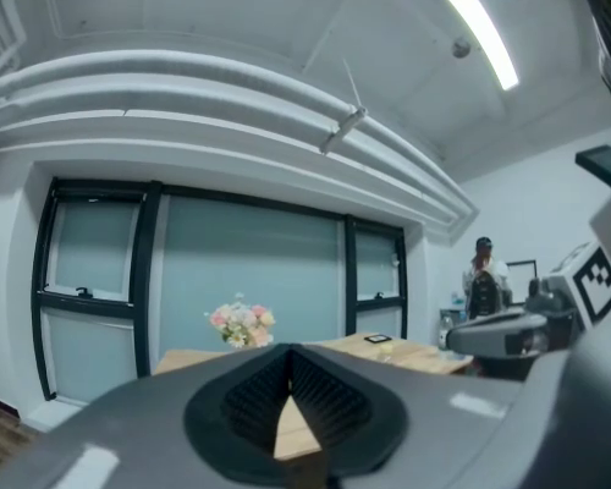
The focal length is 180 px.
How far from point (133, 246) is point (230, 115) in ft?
3.381

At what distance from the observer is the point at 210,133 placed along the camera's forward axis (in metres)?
1.001

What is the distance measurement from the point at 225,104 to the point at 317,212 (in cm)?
115.0

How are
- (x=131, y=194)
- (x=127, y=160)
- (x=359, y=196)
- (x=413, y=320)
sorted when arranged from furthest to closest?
(x=413, y=320), (x=359, y=196), (x=131, y=194), (x=127, y=160)

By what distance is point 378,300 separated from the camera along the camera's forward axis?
1915mm

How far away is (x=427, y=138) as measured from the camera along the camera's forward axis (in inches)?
94.08

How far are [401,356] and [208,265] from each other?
1.353 metres

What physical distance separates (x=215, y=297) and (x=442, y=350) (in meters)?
1.444

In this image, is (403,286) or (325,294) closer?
(325,294)

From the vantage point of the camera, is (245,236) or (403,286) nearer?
(245,236)

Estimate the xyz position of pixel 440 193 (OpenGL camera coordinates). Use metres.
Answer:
(1.519, 0.577, -1.835)

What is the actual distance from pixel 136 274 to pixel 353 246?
1.813 m

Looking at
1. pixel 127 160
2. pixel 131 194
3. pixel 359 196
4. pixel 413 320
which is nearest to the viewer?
pixel 127 160

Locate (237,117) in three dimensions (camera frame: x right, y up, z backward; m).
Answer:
(-0.365, 0.722, -0.890)

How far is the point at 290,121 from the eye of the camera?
3.201 feet

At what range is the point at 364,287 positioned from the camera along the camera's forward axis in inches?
75.70

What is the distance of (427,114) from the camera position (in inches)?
76.63

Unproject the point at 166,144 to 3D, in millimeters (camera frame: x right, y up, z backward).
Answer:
(-868, 658, -917)

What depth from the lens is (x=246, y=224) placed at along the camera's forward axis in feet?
4.693

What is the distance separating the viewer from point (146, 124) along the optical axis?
0.782 m

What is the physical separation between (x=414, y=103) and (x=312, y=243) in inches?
85.28

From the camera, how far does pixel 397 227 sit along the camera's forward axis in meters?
2.264

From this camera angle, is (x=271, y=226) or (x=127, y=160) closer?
(x=127, y=160)
